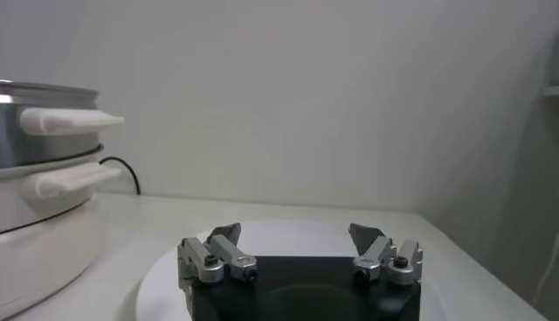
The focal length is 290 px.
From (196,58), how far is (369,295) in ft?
1.92

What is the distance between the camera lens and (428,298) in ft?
0.95

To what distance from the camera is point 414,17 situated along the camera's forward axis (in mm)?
559

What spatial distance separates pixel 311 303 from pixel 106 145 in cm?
66.3

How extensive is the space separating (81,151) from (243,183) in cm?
35.5

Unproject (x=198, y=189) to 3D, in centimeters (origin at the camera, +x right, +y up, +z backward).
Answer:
(-19.1, -6.3, -64.8)

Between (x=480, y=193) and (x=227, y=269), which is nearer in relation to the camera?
(x=227, y=269)

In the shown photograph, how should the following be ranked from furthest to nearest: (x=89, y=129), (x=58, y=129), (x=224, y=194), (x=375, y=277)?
(x=224, y=194) > (x=89, y=129) > (x=58, y=129) > (x=375, y=277)

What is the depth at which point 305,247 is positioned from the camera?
432mm

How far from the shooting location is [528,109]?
58.8cm

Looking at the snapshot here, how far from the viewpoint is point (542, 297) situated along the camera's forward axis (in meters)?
0.61

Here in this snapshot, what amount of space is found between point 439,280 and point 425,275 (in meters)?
0.02

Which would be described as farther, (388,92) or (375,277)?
(388,92)

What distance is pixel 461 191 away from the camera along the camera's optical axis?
0.63 metres

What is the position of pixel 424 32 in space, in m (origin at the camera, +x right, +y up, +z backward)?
(0.283, 0.257, -0.564)

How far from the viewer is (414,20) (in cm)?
56.0

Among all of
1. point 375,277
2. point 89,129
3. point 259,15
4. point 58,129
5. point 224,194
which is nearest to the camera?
point 375,277

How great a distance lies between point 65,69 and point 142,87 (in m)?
0.17

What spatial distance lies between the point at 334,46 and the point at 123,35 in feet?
1.45

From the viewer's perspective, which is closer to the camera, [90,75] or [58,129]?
[58,129]

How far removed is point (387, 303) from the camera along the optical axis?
0.12 meters

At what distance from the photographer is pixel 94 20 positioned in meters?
0.59

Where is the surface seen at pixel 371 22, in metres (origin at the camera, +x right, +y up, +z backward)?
(0.176, 0.277, -0.564)
